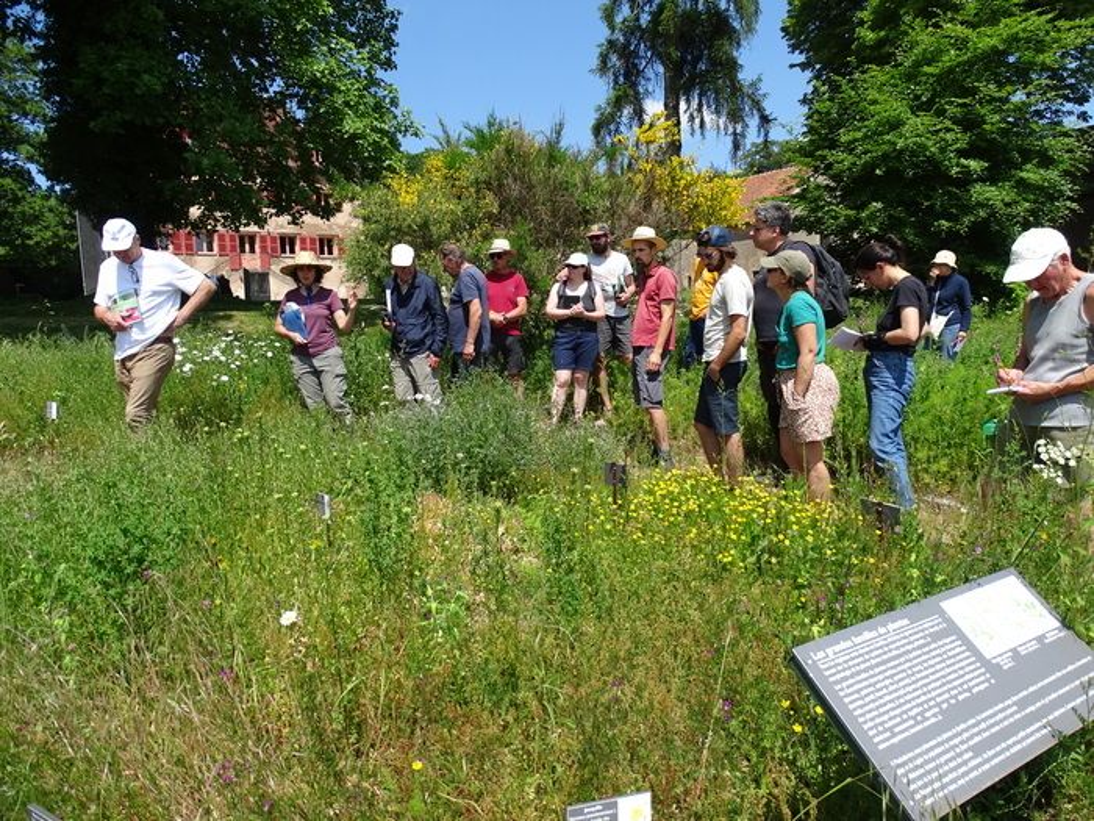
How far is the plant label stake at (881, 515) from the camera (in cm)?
314.1
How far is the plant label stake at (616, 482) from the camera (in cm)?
377.9
